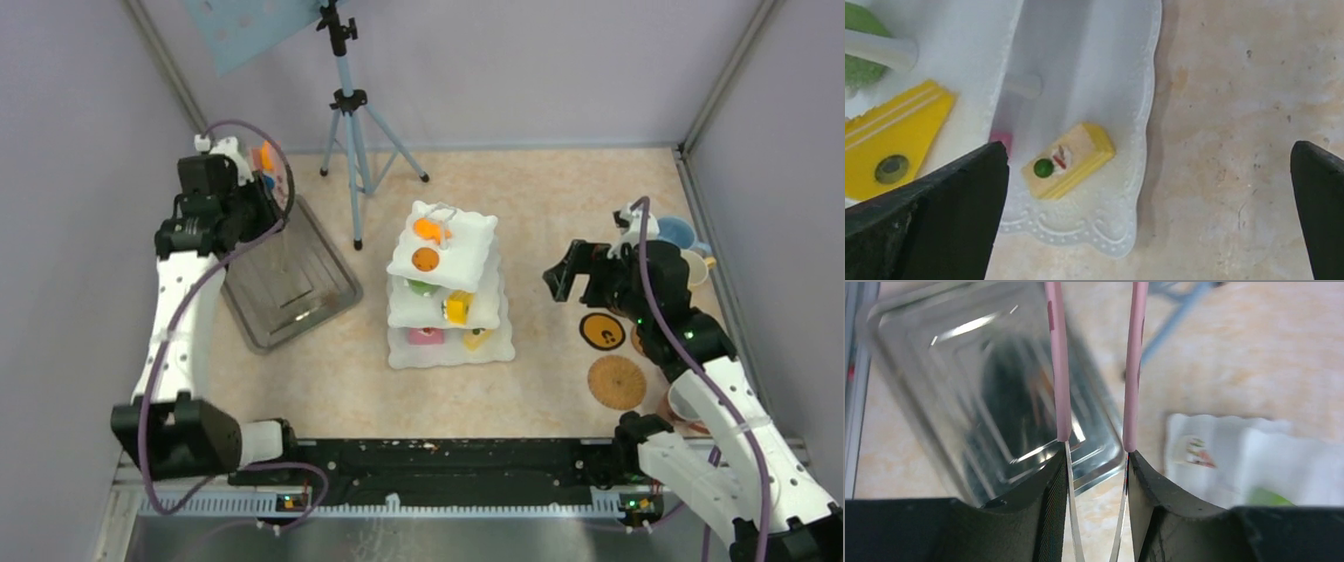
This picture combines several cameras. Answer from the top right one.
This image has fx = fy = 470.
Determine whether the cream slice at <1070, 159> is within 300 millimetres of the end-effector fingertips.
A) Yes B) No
A
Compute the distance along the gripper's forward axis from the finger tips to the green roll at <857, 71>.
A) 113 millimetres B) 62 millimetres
A
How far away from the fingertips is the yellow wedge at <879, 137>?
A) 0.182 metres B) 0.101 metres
A
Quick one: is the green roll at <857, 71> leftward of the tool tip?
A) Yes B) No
A
